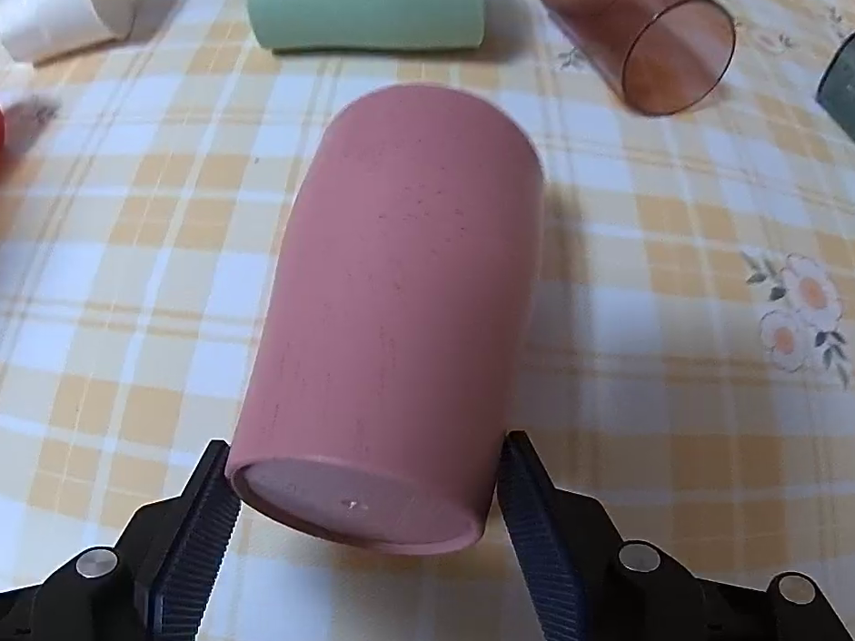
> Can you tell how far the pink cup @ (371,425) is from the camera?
Around 0.096 m.
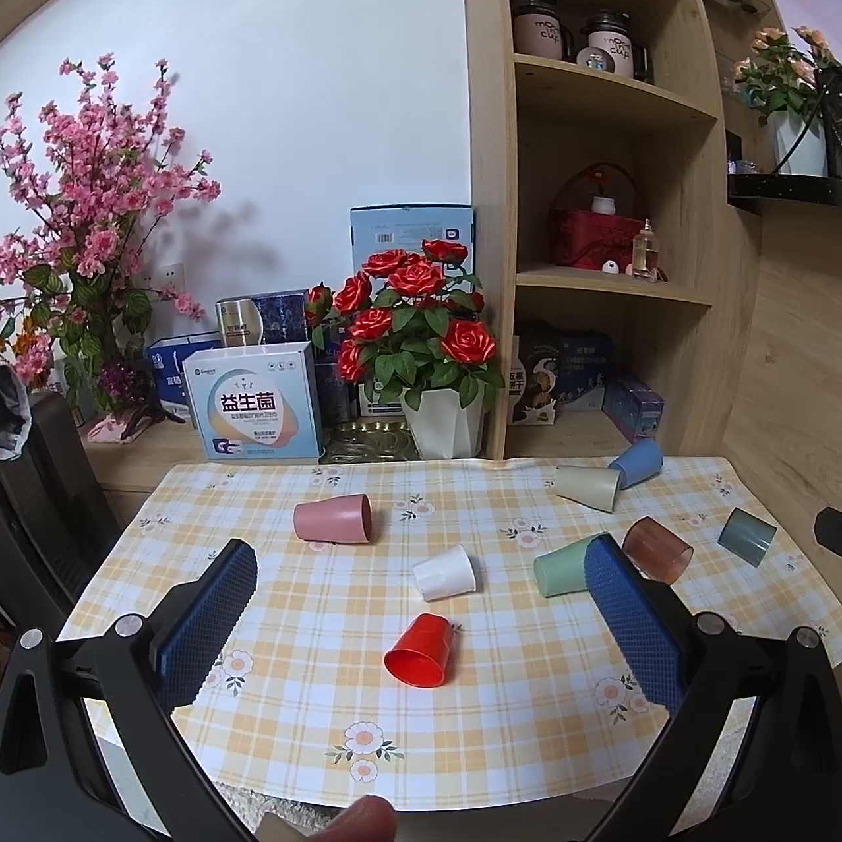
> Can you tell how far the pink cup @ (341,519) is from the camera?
Around 0.546 m.
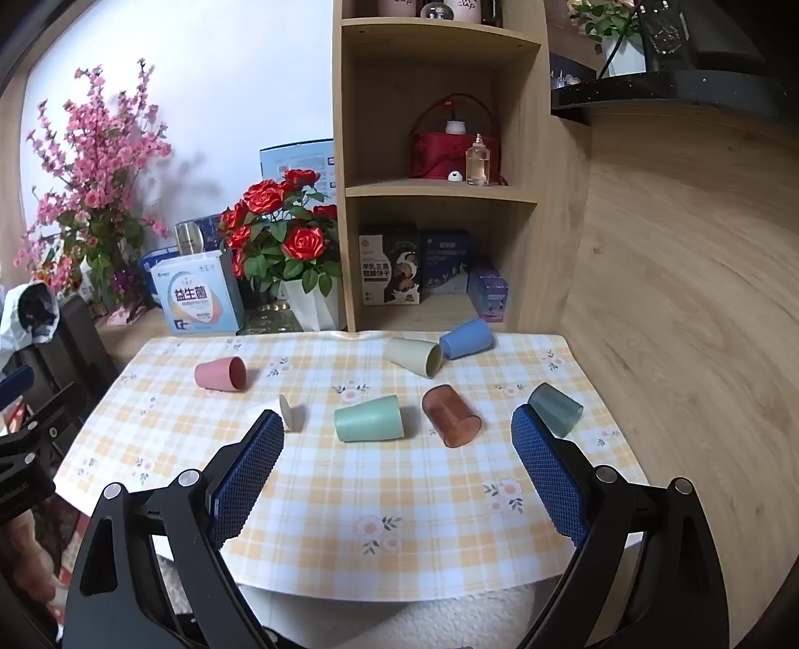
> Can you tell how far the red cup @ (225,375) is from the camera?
Around 0.543 m.
